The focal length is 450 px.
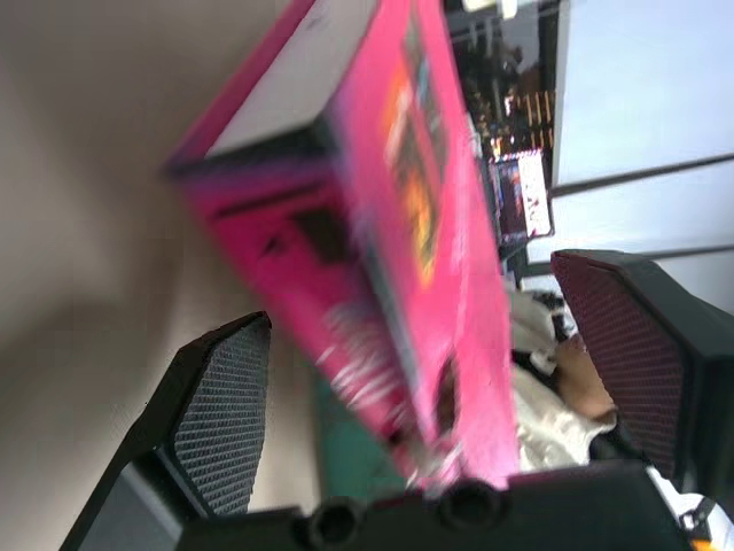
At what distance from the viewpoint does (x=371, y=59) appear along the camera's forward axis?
9.1 cm

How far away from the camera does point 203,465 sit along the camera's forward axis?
0.073m

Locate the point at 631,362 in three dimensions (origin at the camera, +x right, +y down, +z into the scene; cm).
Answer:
(4.7, 1.5, 8.0)

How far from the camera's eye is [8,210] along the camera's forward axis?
0.246 feet

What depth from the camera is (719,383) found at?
0.198ft

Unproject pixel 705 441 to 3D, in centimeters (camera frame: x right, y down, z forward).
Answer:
(4.8, 2.3, 6.3)

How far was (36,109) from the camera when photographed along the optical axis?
0.080 metres

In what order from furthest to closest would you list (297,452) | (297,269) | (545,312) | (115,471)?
(545,312) → (297,452) → (297,269) → (115,471)

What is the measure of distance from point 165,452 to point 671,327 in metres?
0.077

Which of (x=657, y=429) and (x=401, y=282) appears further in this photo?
(x=401, y=282)

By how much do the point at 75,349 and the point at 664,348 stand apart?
0.103 metres

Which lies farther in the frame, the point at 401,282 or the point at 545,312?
the point at 545,312

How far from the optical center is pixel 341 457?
0.163 metres

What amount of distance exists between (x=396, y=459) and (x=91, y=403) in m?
0.077

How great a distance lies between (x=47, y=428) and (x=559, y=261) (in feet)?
0.366

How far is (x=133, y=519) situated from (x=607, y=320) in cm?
8.7

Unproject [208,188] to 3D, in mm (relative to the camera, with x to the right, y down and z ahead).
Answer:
(-28, -16, 79)

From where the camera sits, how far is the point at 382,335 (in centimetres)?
9.8

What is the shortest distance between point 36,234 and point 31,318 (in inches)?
0.59

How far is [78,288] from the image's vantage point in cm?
8.6

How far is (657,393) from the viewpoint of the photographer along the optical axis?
0.236 ft

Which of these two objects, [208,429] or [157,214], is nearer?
[208,429]

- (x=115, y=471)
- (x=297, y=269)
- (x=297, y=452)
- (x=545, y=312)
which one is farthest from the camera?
(x=545, y=312)
